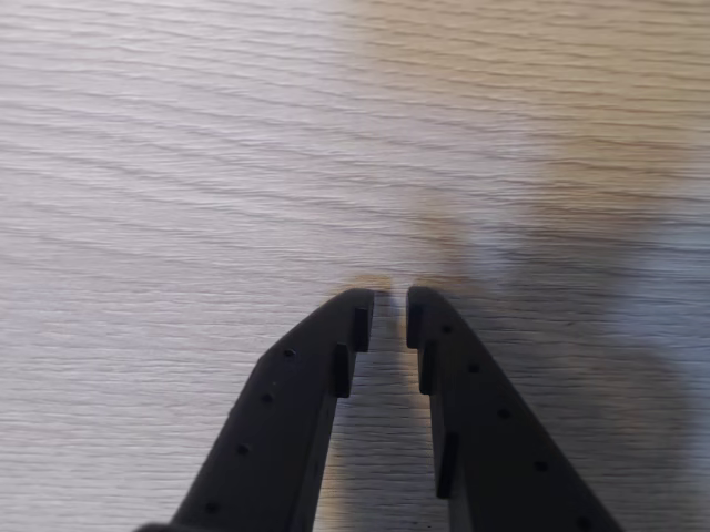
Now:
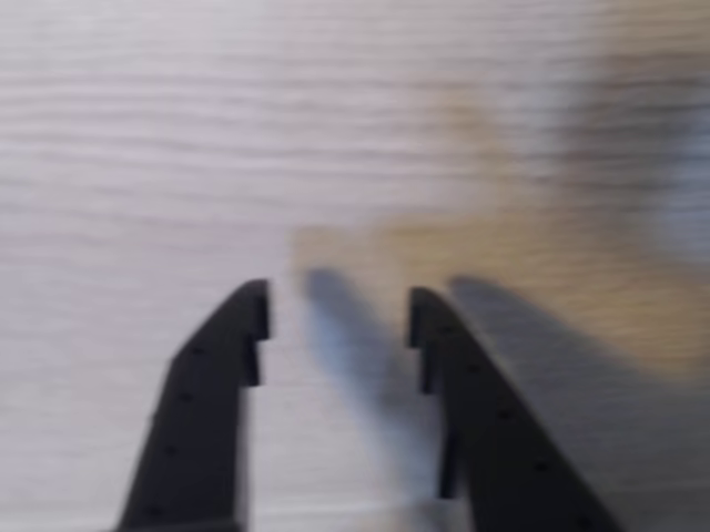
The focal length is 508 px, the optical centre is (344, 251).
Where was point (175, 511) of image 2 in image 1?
on the gripper
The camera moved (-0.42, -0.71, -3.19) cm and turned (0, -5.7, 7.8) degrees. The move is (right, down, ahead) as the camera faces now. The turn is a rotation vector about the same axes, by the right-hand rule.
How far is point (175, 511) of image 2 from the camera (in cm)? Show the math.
Match in image 1: it moves with the camera, so can't triangulate
Estimated depth ≈ 6.2 cm
